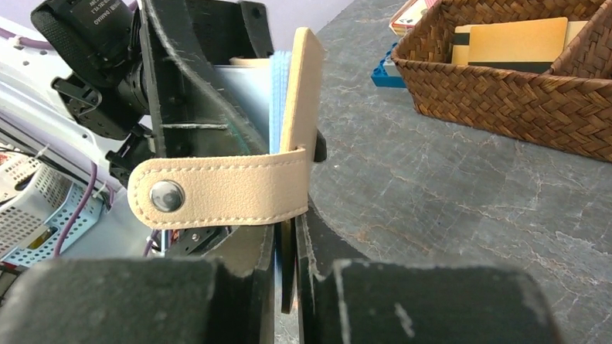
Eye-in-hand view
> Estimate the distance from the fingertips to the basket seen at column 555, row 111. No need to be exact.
0.21 m.
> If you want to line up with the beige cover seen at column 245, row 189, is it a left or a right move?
Left.
